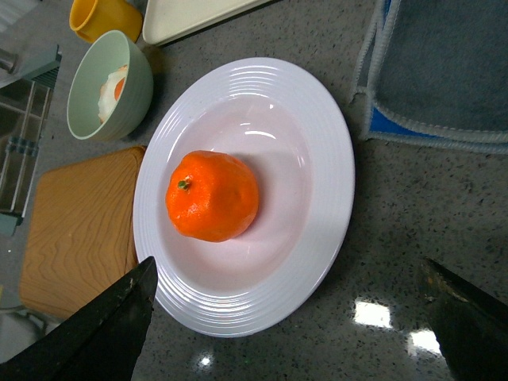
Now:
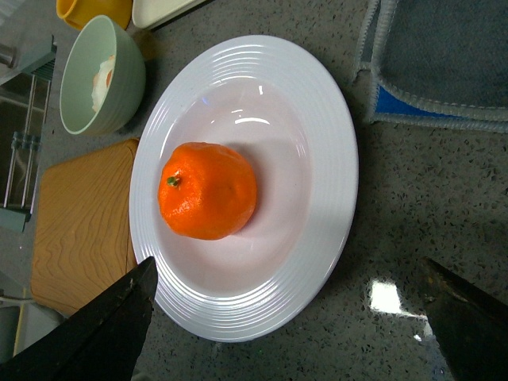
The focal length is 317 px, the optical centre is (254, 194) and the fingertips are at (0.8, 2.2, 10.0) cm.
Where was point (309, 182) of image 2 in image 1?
[309, 191]
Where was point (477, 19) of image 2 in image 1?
[457, 56]
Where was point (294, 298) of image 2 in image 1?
[292, 295]
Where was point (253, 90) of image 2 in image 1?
[260, 106]
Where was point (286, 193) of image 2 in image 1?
[287, 200]
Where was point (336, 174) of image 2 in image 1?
[335, 183]
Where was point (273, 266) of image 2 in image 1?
[272, 267]
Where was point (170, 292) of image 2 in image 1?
[170, 290]
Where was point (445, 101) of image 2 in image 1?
[430, 123]
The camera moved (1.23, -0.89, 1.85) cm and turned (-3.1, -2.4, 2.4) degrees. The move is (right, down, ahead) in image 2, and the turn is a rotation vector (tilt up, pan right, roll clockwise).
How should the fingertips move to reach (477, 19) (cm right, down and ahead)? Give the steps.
Match in image 1: (457, 56)
Lens distortion: small
Without the rotation = (457, 56) rotated by (3.1, 2.4, -2.4) degrees = (475, 22)
Parallax in y = 22 - 19 = 3 px, too small to triangulate
Depth ~ 15.5 cm
Right of the camera ~ 11.0 cm
Down from the camera ~ -8.7 cm
From the fingertips = (right, down, depth) - fingertips = (11.0, -8.7, 15.5) - (0.8, 2.2, 10.0) = (10.2, -10.9, 5.5) cm
Between the fingers? no
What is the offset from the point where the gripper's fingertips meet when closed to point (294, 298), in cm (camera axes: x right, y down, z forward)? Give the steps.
Match in image 1: (292, 295)
Lens distortion: small
Without the rotation = (292, 295) rotated by (3.1, 2.4, -2.4) degrees = (309, 275)
Parallax in y = 275 - 298 = -23 px
Pixels from centre = 275 - 194 = 81 px
Depth = (focal length * move down - pixels from centre * move ahead) / parallax = (317 * (-0.89) - 81 * 1.85) / (-23) = (-282.13 - 149.85) / (-23) = -431.98 / (-23) = 18.8 cm
Right of the camera = (x - centre x) * depth / focal length = (294 - 254) * 18.8 / 317 = 2.4 cm
Down from the camera = (y - centre y) * depth / focal length = (298 - 194) * 18.8 / 317 = 6.2 cm
From the fingertips = (right, down, depth) - fingertips = (2.4, 6.2, 18.8) - (0.8, 2.2, 10.0) = (1.6, 4.0, 8.8) cm
Between the fingers? no
